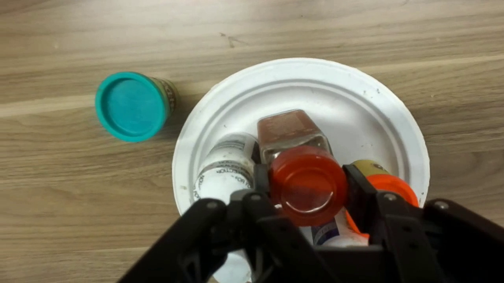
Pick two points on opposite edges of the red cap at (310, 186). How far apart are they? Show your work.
Physical size ≈ 4.4 cm
Endpoints: (279, 154), (336, 213)
Size in the image = √((336 - 279)² + (213 - 154)²) = 82 px
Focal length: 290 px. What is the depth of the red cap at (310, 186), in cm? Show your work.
Distance from the camera = focal length × physical size / size in the image = 290 × 4.4 / 82 = 15.6 cm
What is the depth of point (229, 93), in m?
0.23
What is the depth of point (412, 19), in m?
0.23
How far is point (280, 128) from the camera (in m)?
0.20
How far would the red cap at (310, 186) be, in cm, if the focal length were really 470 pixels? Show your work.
Distance from the camera = focal length × physical size / size in the image = 470 × 4.4 / 82 = 25.2 cm
